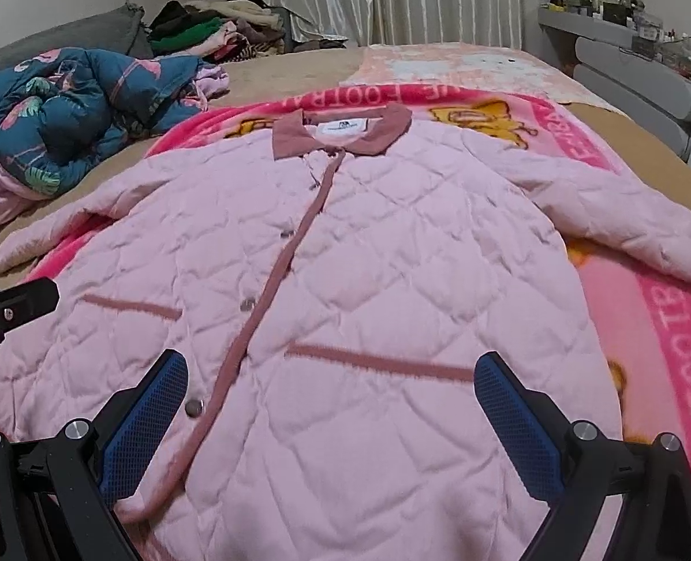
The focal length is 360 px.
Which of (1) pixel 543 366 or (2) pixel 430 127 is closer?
(1) pixel 543 366

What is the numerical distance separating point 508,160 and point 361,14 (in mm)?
2492

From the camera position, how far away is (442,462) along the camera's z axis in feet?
0.555

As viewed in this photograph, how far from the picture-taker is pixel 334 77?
3.295 ft

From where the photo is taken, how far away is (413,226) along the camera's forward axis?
1.107ft

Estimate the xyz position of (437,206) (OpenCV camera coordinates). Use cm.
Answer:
(9.6, -7.6, 35.6)

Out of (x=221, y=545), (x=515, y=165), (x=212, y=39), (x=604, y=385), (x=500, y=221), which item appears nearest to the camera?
(x=221, y=545)

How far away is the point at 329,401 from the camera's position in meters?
0.204

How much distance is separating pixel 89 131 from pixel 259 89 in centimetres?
56.9

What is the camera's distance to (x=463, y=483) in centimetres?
15.9

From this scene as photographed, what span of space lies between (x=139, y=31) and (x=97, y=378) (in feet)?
7.689

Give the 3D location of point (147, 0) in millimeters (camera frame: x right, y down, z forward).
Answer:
(-1464, -2060, 1698)

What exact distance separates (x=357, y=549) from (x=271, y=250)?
0.267m

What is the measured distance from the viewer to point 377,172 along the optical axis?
0.432m

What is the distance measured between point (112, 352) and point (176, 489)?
0.428 ft

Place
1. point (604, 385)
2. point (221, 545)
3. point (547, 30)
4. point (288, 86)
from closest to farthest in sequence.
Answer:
point (221, 545) < point (604, 385) < point (288, 86) < point (547, 30)

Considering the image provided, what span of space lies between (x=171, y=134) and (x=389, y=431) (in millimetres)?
779

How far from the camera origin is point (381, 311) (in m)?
0.262

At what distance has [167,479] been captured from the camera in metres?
0.175

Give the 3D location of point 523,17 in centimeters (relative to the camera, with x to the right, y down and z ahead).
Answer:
(143.6, -202.3, 193.9)

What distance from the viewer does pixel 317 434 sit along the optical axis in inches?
7.44

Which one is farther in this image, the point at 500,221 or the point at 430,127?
the point at 430,127

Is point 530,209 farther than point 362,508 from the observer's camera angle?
Yes
